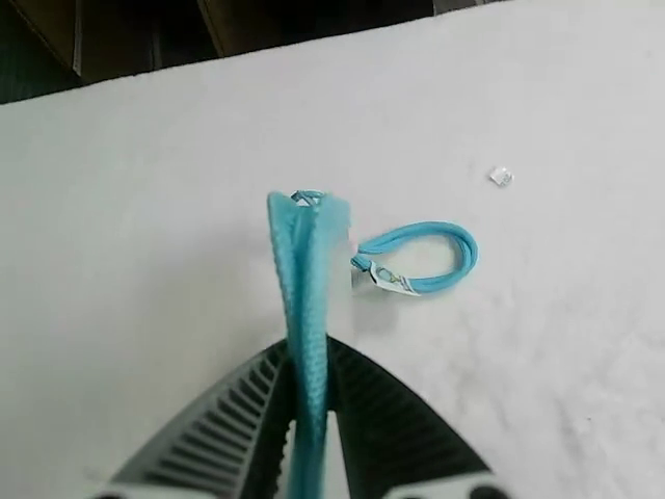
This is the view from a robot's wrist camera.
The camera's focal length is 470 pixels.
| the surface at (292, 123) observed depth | 32.7 cm. |
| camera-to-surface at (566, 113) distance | 31.7 cm. |
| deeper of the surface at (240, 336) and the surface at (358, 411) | The surface at (240, 336). |
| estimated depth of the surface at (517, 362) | 27.7 cm. |
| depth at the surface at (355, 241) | 30.1 cm. |
